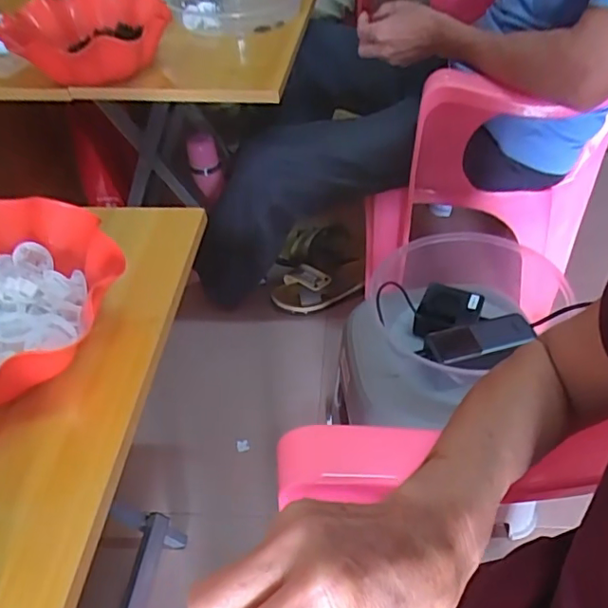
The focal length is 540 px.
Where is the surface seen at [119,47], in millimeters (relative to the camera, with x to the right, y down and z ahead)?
(-229, -310, 771)

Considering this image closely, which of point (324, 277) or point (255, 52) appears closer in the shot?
point (255, 52)

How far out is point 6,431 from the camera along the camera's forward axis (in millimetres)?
402

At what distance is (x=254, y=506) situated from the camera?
34.89 inches

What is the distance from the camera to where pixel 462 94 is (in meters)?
0.773

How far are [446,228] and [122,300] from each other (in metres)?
1.037

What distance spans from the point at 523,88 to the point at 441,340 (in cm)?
35.7

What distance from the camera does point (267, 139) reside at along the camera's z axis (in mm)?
888

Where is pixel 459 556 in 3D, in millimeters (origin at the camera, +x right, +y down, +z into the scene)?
(67, 109, 210)

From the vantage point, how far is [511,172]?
90.5cm

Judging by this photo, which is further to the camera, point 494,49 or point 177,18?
point 177,18

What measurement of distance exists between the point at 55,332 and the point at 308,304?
0.777m

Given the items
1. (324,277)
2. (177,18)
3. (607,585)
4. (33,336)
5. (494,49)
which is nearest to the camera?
(607,585)

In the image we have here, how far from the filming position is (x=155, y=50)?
2.903 feet

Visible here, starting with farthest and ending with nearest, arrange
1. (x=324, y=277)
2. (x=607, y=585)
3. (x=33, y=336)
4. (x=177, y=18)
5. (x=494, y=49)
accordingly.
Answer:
(x=324, y=277), (x=177, y=18), (x=494, y=49), (x=33, y=336), (x=607, y=585)

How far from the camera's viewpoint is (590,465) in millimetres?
346

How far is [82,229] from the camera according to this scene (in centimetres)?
49.6

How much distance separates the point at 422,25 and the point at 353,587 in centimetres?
83.9

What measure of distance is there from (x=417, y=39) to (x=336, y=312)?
53.0 centimetres

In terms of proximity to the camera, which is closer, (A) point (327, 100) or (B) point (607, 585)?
(B) point (607, 585)

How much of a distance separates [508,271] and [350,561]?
0.930 m

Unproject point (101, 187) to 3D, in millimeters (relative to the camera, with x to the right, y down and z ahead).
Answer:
(-509, -272, 1485)

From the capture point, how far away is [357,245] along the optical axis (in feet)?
4.462
